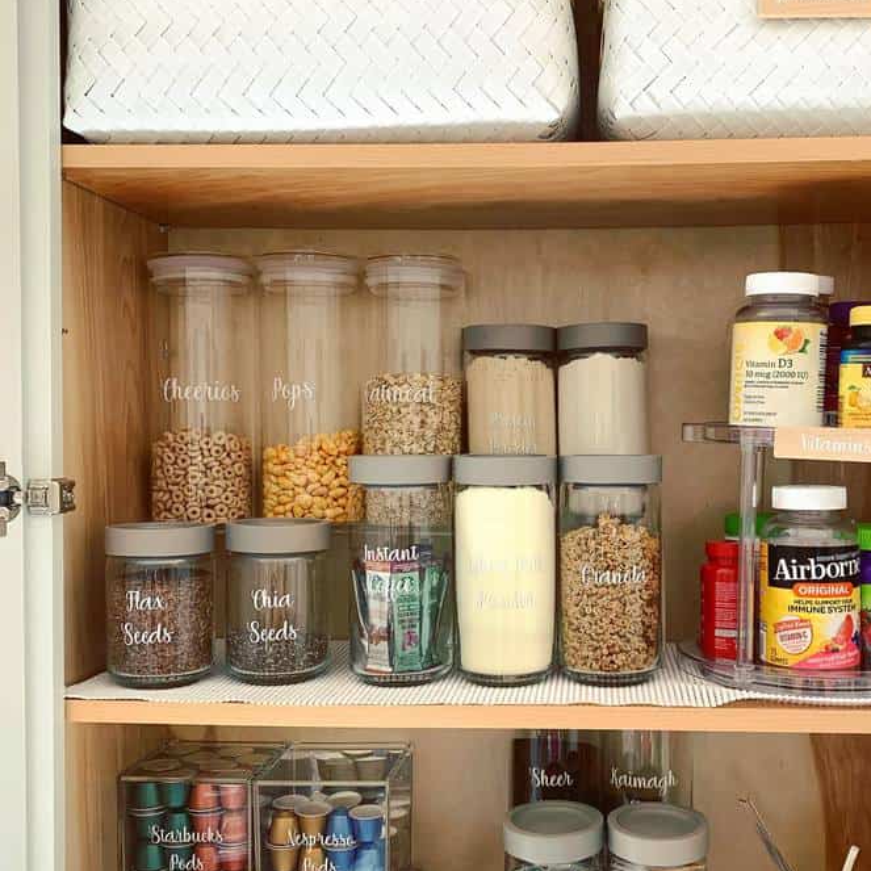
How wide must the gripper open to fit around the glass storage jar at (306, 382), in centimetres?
8.1 centimetres
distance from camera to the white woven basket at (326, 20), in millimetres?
1335 millimetres
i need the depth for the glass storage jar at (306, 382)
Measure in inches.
59.2 inches
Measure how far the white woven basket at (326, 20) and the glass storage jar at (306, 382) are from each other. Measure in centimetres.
32.6 centimetres
